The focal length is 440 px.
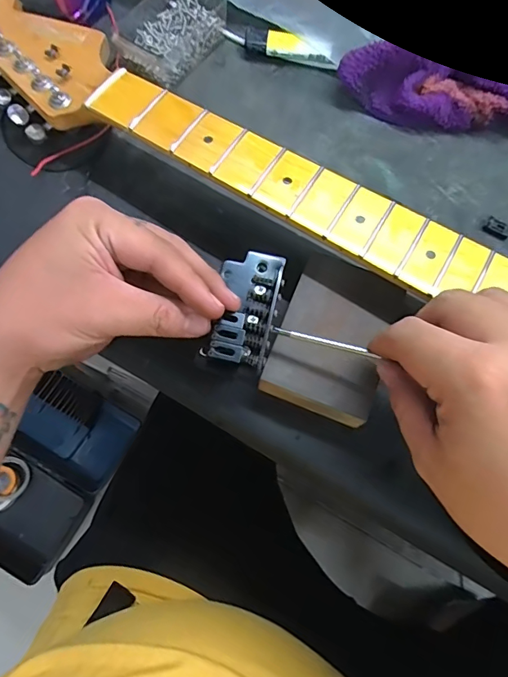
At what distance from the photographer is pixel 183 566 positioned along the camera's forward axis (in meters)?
0.515

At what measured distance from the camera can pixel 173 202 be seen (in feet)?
1.141

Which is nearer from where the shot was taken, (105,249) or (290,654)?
(105,249)

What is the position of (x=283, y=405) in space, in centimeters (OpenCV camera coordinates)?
(1.9, 4.4, 29.4)

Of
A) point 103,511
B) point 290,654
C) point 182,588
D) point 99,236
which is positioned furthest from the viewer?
point 103,511

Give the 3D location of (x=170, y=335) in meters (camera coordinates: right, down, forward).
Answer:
(-0.049, -0.001, 0.259)

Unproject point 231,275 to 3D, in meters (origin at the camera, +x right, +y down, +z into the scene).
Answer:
(-0.014, -0.040, 0.286)

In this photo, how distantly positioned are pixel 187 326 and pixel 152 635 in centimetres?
22.5

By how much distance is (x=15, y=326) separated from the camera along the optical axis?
0.754 feet

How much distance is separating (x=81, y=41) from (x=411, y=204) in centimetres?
28.8

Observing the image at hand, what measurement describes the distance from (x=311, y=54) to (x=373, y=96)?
0.069 meters

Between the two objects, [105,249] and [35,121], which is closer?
[105,249]

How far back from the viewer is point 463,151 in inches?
14.72

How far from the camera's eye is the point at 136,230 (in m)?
0.243

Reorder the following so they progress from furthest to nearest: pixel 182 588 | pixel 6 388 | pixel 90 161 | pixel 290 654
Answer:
pixel 182 588, pixel 90 161, pixel 290 654, pixel 6 388

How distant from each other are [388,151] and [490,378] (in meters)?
0.264

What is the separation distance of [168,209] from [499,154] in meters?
0.282

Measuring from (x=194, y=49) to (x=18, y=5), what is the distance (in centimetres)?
14.6

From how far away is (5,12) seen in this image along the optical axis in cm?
35.8

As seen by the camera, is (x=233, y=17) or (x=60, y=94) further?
(x=233, y=17)

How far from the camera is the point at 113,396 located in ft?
3.368

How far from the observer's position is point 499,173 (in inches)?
14.52

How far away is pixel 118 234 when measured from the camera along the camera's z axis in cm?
23.9
